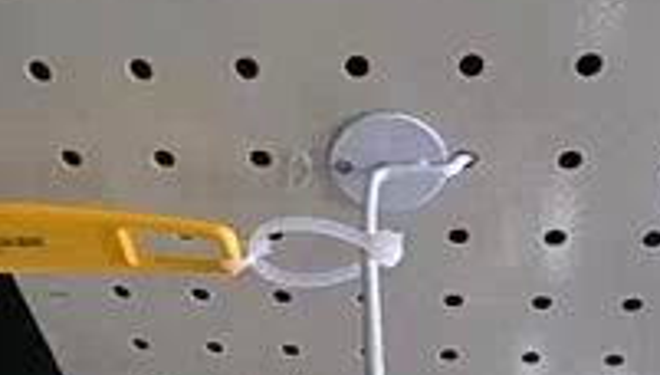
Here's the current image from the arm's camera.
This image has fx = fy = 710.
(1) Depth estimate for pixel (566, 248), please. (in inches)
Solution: Approximately 8.6 in.
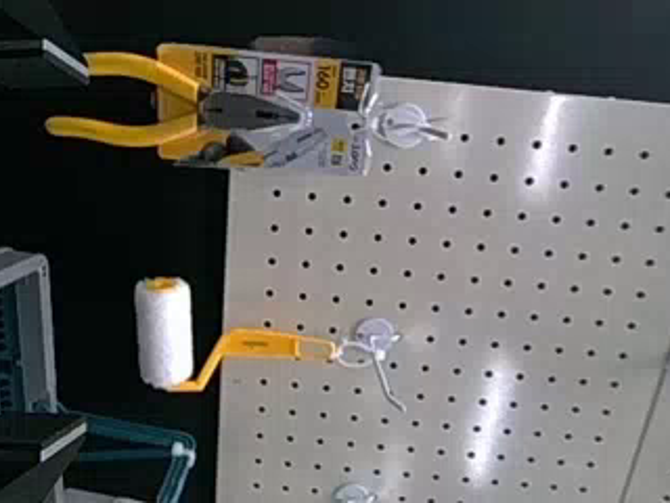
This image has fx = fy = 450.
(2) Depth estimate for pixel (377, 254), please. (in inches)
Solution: Approximately 15.2 in.
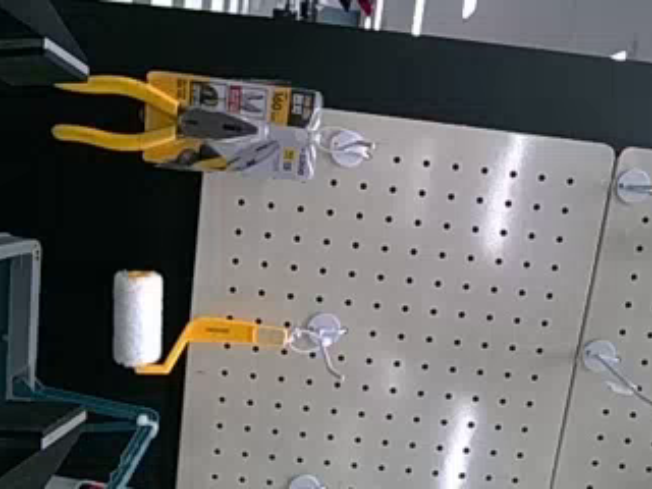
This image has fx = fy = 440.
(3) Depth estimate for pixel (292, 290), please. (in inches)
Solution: Approximately 17.3 in.
